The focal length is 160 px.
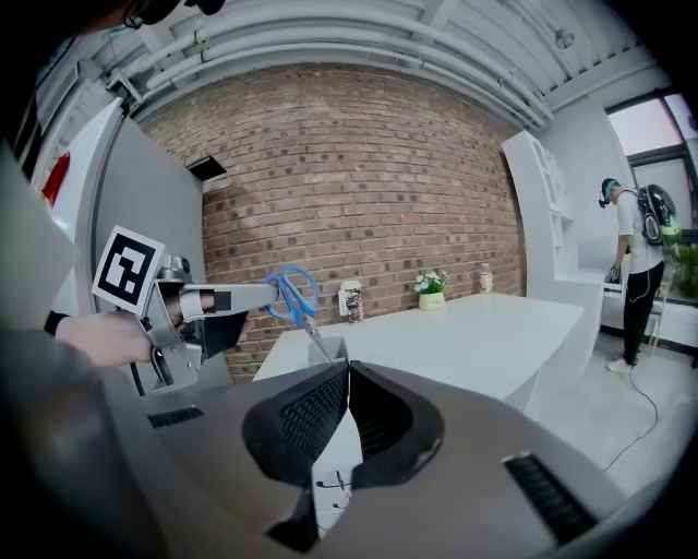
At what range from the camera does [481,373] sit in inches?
10.64

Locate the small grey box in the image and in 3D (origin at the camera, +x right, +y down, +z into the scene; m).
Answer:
[333,349], at (-0.040, 0.168, 0.381)

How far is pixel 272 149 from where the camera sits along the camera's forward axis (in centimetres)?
64.6

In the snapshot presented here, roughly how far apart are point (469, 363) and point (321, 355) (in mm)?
353

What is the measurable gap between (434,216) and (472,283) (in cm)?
47.7

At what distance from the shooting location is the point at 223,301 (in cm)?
13.7

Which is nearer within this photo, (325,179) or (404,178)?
(325,179)

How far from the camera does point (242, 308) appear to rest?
0.153 metres

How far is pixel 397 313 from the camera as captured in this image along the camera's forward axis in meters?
0.775

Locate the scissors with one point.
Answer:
(291, 297)

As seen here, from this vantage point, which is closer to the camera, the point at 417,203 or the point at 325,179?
the point at 325,179

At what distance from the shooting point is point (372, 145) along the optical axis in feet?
2.373

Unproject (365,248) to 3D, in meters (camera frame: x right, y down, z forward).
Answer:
(0.076, -0.151, 0.761)

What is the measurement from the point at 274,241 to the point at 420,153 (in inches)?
36.79

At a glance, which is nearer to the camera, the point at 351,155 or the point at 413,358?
the point at 413,358

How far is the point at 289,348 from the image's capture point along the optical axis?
1.753ft

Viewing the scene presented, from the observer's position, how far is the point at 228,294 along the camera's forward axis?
0.141 metres

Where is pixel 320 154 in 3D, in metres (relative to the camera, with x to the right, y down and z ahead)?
(-0.145, -0.620, 0.688)

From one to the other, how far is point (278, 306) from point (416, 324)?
1.962 feet
